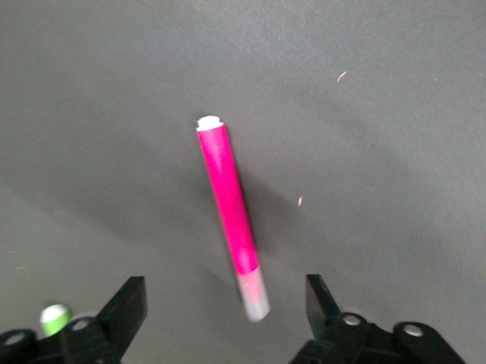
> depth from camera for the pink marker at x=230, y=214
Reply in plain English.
From where the picture was taken, the pink marker at x=230, y=214 is about 17.3 centimeters away.
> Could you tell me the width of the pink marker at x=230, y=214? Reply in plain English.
The real width of the pink marker at x=230, y=214 is roughly 1.6 centimeters.
